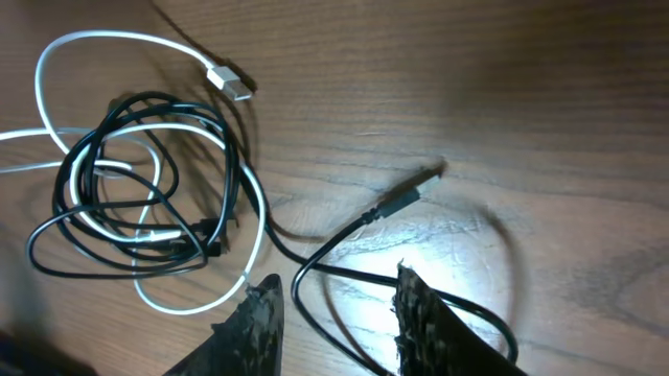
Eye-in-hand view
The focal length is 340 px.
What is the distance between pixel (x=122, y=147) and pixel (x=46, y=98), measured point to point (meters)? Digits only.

0.091

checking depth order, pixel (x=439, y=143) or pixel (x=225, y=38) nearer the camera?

pixel (x=439, y=143)

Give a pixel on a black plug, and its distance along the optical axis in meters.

(x=402, y=201), 0.176 m

